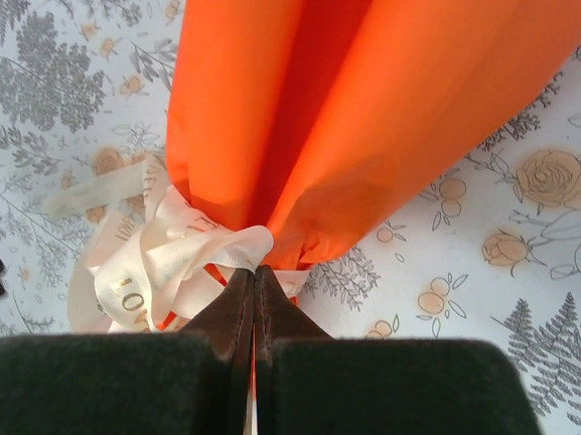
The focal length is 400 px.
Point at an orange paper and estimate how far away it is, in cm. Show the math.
Pixel: (326, 97)
Opposite edges: (168, 125), (498, 125)
Span in the image = 498 − 168 = 330 px
Physical span ≈ 14.2 cm
Depth = focal length × physical span ÷ span in the image = 400 × 14.2 ÷ 330 = 17.2 cm
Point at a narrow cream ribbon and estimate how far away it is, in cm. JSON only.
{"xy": [141, 278], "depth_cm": 16.0}
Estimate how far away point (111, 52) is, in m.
0.321
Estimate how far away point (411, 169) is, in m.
0.167
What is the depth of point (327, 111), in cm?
16.3
